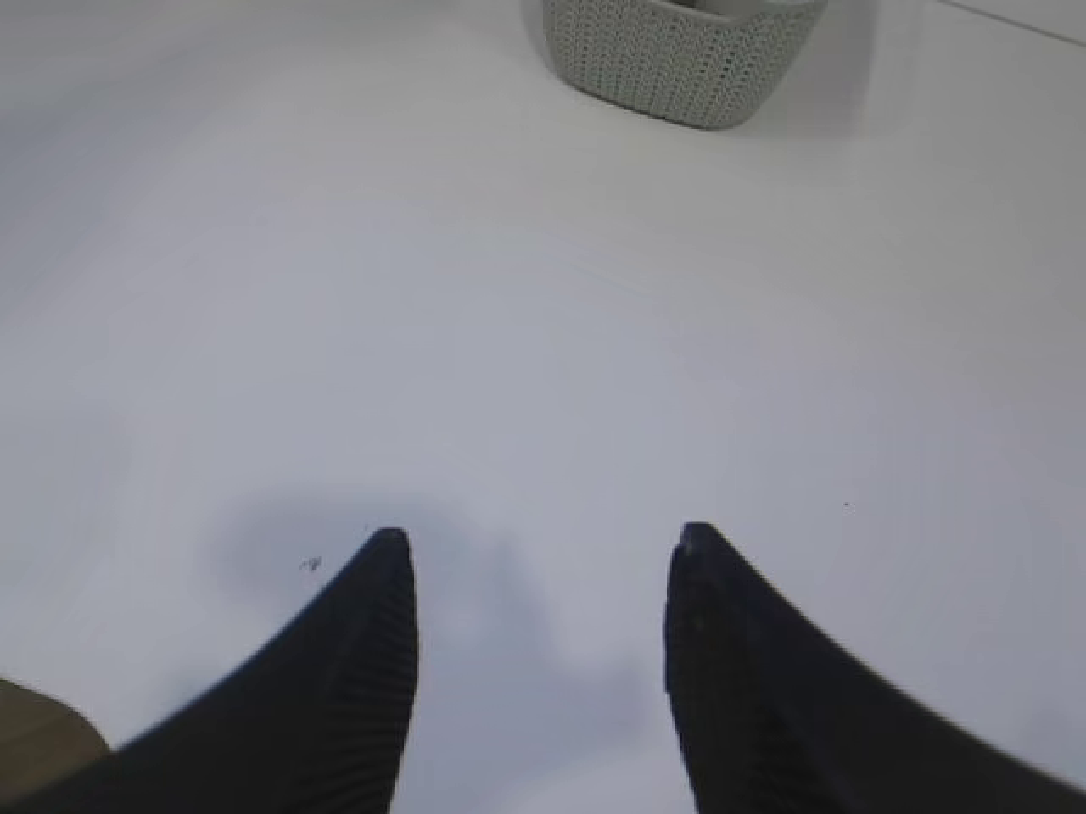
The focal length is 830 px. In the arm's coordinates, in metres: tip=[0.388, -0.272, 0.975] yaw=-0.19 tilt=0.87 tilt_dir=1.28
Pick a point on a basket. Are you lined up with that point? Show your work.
Basket: at (657, 58)
Where the gripper would land if lowered straight down: (464, 678)
Gap right in the picture ≈ 0.090 m
Gap up in the picture ≈ 0.299 m
Picture right, in the arm's axes = (cos(yaw), sin(yaw)) = (cos(-0.19), sin(-0.19)) = (0.982, -0.189)
Picture up, in the arm's axes = (-sin(yaw), cos(yaw)) = (0.189, 0.982)
Move = gap right × picture right + gap up × picture up = 0.090 × (0.982, -0.189) + 0.299 × (0.189, 0.982) = (0.145, 0.277) m
Target = tip + move = (0.388, -0.272) + (0.145, 0.277) = (0.533, 0.005) m
Length of the move = √(0.145² + 0.277²) = 0.313 m
Lined up (within 0.02 m)? 0.313 ≥ 0.02, so no
